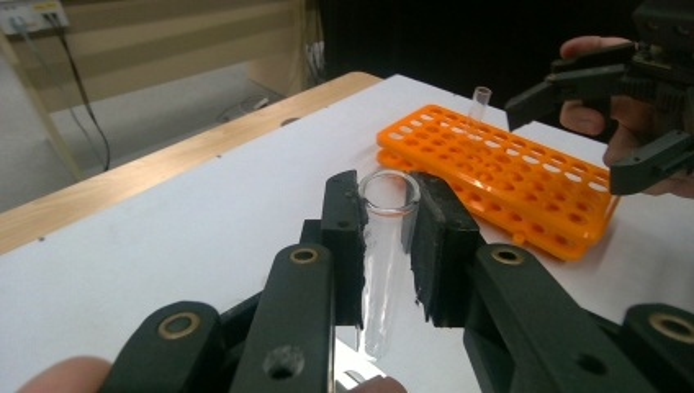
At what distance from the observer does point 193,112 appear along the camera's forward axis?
6.309 ft

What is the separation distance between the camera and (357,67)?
4.856 ft

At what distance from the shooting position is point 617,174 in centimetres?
20.8

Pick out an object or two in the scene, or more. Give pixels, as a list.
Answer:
- clear test tube (385, 252)

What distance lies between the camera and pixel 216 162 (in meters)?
0.449

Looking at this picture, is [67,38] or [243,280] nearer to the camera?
[243,280]

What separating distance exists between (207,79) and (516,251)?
2491 millimetres

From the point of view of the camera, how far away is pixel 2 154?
5.369 ft

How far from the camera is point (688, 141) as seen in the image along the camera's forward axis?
20.1 centimetres

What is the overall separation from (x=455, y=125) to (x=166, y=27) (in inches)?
54.59

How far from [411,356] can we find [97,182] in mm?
428

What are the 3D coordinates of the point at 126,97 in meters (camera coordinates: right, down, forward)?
(-1.268, -0.574, 2.034)

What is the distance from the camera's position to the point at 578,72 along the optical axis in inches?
10.04

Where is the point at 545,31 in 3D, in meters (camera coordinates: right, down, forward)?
(0.537, -0.446, 0.952)

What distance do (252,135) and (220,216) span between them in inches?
8.06

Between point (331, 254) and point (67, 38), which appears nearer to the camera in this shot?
point (331, 254)

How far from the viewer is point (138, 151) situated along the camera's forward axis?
1615 millimetres

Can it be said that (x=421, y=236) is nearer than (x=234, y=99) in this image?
Yes
